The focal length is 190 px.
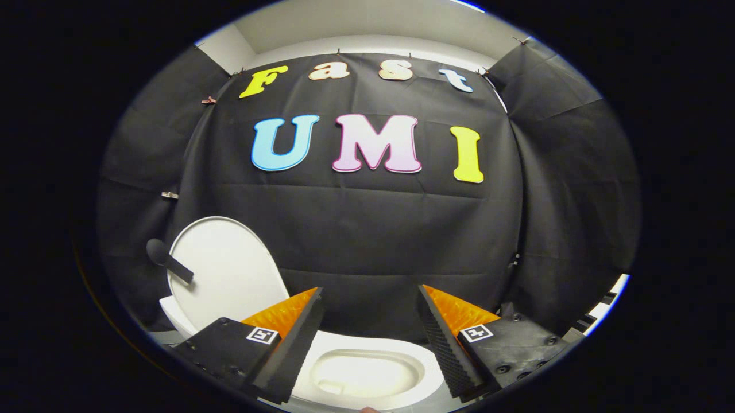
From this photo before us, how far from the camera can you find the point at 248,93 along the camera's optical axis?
714 millimetres

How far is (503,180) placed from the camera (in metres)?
0.759

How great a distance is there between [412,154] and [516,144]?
68.4 centimetres

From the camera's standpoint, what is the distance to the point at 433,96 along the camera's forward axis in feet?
2.518

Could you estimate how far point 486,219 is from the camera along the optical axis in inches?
29.96

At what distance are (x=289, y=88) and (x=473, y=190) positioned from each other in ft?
3.828

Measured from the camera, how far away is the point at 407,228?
76.5 cm

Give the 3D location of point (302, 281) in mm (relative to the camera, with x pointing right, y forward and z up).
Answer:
(-323, 744, -379)

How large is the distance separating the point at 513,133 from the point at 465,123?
1.157ft

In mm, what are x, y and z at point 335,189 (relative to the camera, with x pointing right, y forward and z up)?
(-155, 747, 94)

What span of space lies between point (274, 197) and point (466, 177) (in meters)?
0.865

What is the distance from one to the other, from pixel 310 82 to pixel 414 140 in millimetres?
716

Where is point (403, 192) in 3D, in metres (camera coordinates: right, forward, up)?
(0.130, 0.760, 0.081)

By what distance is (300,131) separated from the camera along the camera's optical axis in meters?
0.731

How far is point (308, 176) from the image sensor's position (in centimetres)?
73.8

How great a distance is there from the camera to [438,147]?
0.763 m

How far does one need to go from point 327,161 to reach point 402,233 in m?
0.472

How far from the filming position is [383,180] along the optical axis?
75.6 cm
